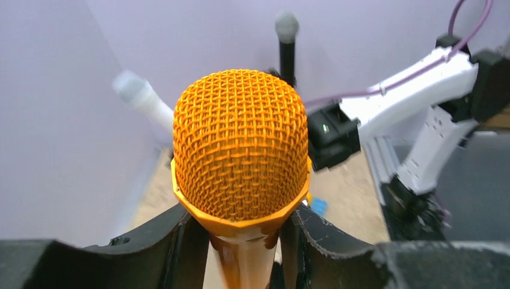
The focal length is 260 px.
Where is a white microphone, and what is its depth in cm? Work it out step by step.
Location: (132, 87)
Endpoints: (140, 111), (153, 90)
Size in the image = √((153 - 140)² + (111 - 90)²) = 25 px
Real size ≈ 3.9 cm
Depth = focal length × real size / size in the image = 260 × 3.9 / 25 = 40.6 cm
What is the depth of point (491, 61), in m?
0.327
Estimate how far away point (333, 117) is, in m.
0.376
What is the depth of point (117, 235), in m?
0.728
